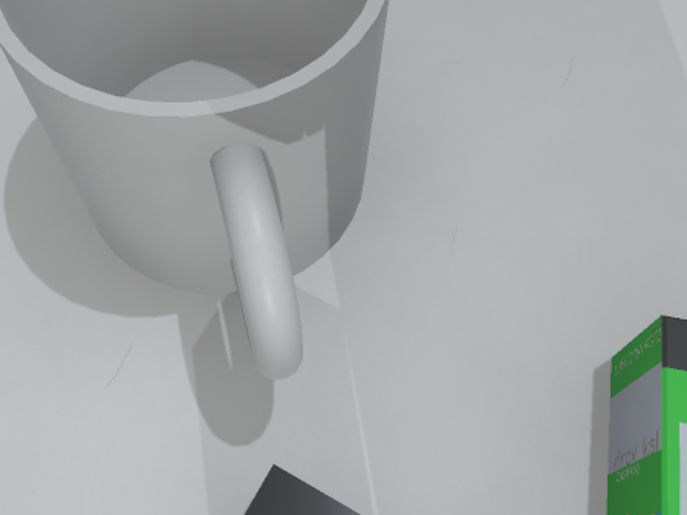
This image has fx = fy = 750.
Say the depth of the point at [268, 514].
approximately 14.8 centimetres
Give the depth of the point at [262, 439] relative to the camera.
approximately 18.1 centimetres
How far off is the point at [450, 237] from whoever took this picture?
approximately 20.7 centimetres
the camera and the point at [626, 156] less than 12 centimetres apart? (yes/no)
no
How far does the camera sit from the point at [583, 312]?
approximately 20.0 centimetres
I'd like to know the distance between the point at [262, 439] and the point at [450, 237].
approximately 7.4 centimetres
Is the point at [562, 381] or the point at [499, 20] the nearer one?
the point at [562, 381]
